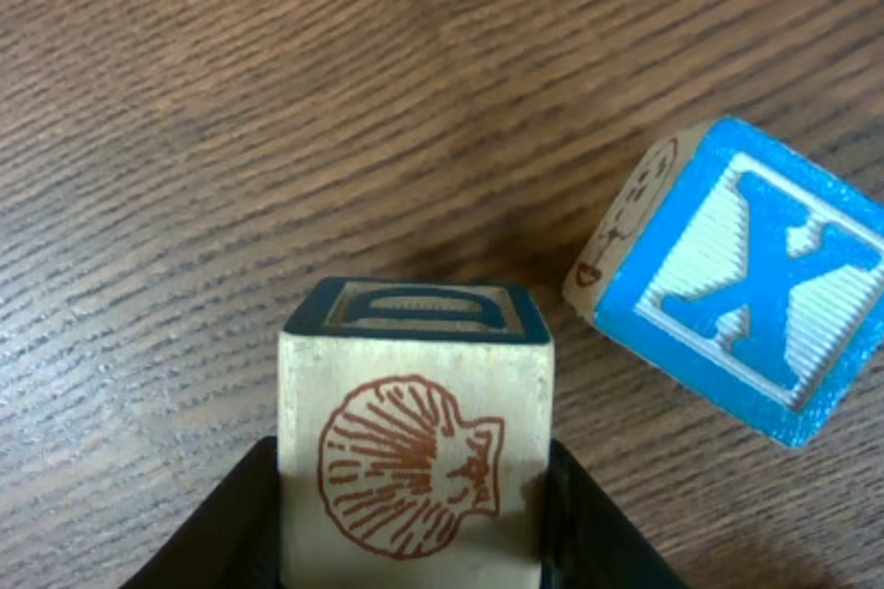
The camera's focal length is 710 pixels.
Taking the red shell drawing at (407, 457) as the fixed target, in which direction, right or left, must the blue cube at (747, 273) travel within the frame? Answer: left
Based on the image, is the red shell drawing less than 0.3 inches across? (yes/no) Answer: No.
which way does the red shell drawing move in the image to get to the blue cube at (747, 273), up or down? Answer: up
